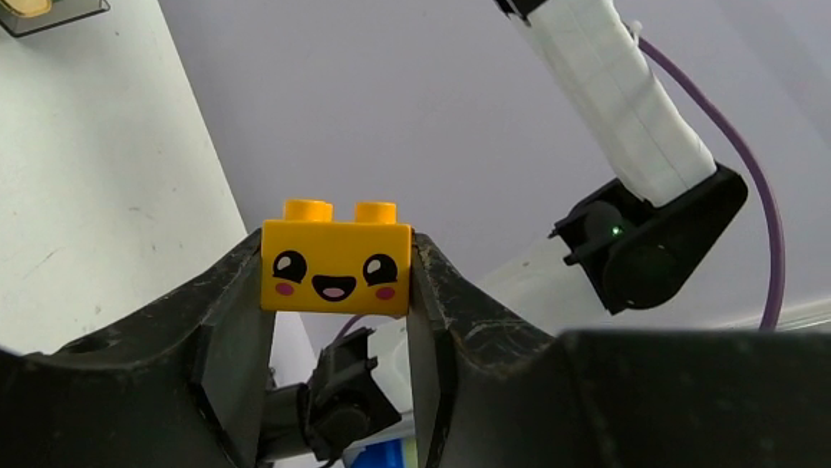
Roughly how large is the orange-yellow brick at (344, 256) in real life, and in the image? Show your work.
Real size ≈ 3.2 cm
Opposite edges: (261, 254), (409, 259)
Size in the image = √((409 - 261)² + (259 - 254)²) = 148 px
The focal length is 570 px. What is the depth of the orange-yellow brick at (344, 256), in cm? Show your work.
Distance = focal length · real size / size in the image = 570 · 3.2 / 148 = 12.3 cm
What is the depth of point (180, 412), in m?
0.068
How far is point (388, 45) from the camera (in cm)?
69.8
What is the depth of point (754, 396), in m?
0.031
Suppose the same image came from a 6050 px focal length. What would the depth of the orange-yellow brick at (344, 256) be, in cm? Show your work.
Distance = focal length · real size / size in the image = 6050 · 3.2 / 148 = 130.8 cm
